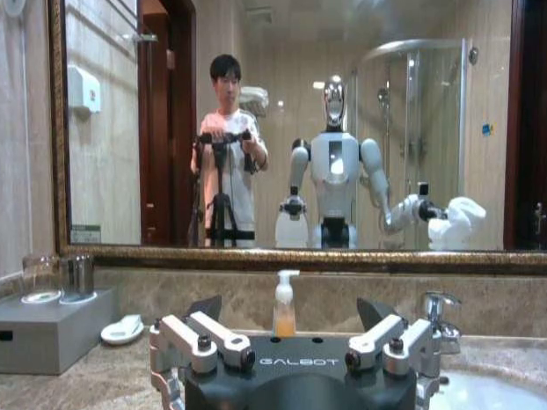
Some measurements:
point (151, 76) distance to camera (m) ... 2.0
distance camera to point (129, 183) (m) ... 1.3
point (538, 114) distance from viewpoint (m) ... 1.7
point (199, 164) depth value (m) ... 1.8
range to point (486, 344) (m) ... 0.7
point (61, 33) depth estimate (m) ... 0.8
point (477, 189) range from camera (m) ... 2.1
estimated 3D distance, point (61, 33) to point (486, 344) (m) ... 1.3
